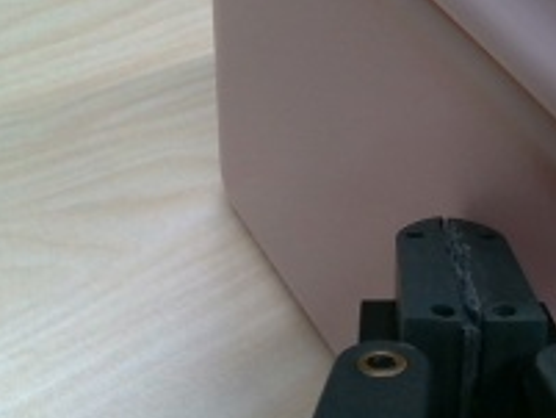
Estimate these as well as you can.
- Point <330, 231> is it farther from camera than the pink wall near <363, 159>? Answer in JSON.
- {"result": true}
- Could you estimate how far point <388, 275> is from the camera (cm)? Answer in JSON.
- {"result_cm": 14.2}
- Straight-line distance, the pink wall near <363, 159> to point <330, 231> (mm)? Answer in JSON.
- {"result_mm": 40}
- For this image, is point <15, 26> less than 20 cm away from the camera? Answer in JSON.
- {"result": false}
